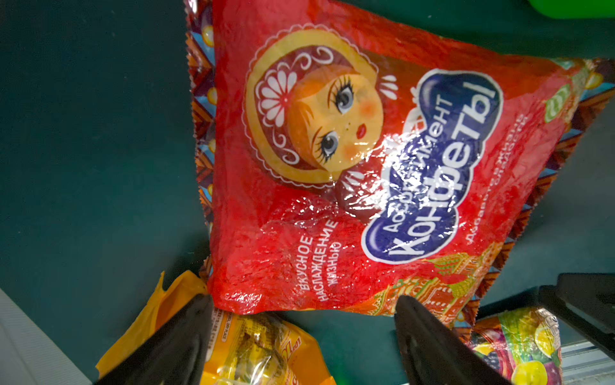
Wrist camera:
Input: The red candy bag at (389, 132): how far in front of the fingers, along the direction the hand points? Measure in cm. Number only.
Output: 4.4
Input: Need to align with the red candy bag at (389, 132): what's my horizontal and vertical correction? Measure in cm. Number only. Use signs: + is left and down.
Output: (-4.2, -6.2)
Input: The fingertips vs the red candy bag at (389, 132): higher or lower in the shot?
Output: lower
